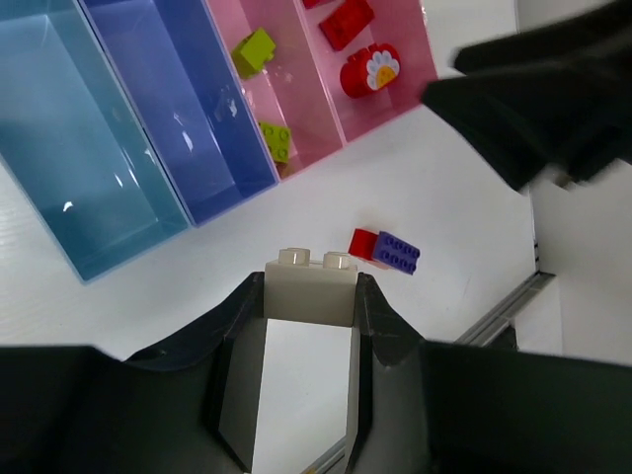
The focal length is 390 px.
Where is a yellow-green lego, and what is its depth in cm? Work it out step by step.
Location: (251, 54)
Endpoints: (242, 40), (263, 66)
Span in pixels = √((263 − 242)² + (66 − 40)²) = 33 px
Physical span ≈ 2.6 cm
Distance from the camera = focal length × physical span / span in pixels = 390 × 2.6 / 33 = 30.7 cm
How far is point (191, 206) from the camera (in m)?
0.326
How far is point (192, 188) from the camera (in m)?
0.327
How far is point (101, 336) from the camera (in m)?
0.298
